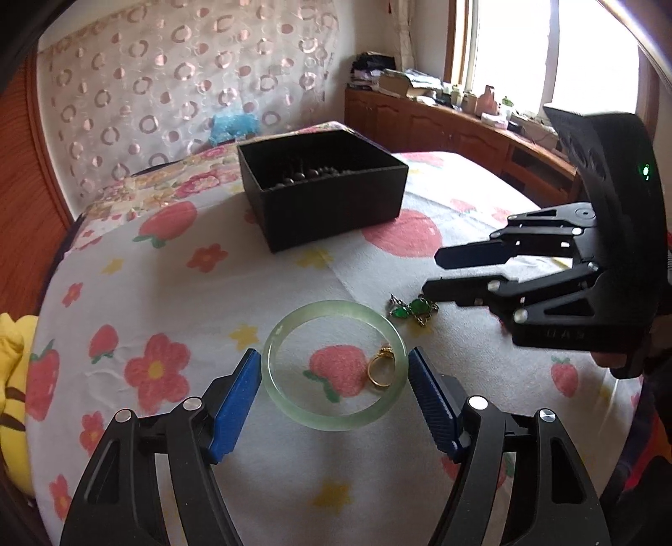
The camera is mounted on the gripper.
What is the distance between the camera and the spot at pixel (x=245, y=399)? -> 90 millimeters.
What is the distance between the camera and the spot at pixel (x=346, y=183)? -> 183 millimeters.
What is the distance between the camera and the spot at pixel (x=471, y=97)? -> 1171 millimeters.
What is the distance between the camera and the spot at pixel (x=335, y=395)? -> 131 millimeters.
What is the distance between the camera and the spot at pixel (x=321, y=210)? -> 193 millimeters.
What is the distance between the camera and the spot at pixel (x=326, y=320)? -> 163 millimeters.
